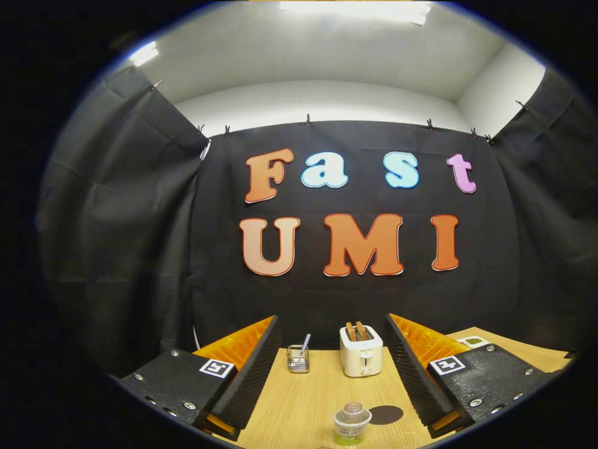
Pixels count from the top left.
(1) Camera distance of the surface at column 281, row 95?
Solution: 182.0 centimeters
(2) What's the distance to the surface at column 389, row 223 from the camera position?
Solution: 82.5 centimeters
(3) Tell me the distance from the viewpoint to the surface at column 410, row 143.
Solution: 94.9 centimeters
(4) what depth is the surface at column 374, row 254 at
Solution: 80.6 centimeters
(5) How far back from the lens is the surface at column 315, row 254?
Solution: 85.2 centimeters
